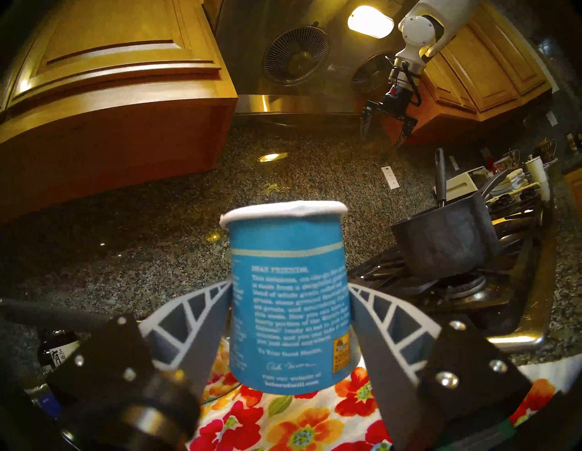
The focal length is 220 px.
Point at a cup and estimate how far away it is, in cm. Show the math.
Pixel: (289, 298)
Opposite edges: (281, 202), (297, 394)
Apparent span = sqrt((297 - 281)**2 + (394 - 202)**2) = 193 px
Physical span ~ 7.8 cm
Depth = focal length * physical span / apparent span = 220 * 7.8 / 193 = 8.9 cm
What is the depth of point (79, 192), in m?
0.448
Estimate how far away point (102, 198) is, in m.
0.491
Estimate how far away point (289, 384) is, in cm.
8.4
